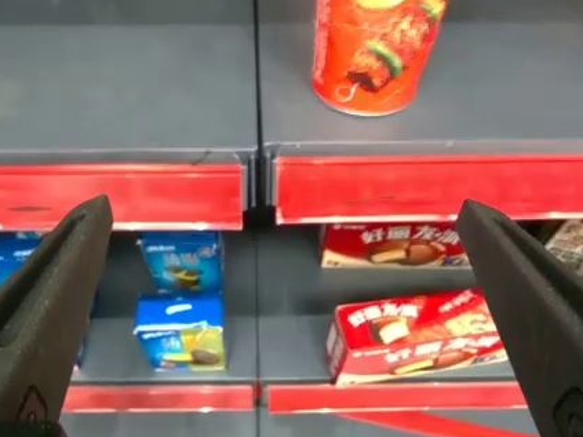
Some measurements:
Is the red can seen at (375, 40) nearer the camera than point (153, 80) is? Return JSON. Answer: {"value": true}
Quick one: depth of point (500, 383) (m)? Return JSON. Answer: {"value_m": 0.620}
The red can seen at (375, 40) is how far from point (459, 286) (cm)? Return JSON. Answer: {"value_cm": 53.5}
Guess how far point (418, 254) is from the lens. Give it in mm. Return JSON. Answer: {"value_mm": 693}
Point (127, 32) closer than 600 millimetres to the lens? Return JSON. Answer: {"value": true}
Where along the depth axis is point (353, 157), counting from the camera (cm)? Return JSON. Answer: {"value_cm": 26.3}
